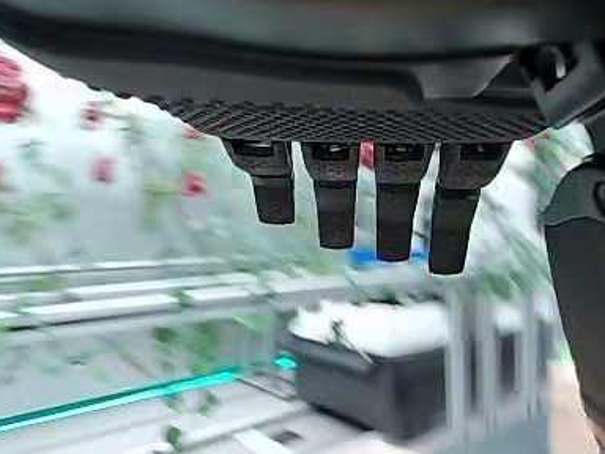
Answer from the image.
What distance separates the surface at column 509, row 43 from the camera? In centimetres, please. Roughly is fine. Roughly 5 cm from the viewpoint.
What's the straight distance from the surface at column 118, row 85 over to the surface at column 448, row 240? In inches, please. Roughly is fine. roughly 5 in
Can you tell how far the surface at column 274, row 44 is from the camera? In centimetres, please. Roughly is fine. About 6 cm.
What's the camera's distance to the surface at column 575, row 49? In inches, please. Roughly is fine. It's about 2 in away.
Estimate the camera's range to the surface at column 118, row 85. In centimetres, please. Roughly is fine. 7 cm.
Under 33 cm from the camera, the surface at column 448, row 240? Yes
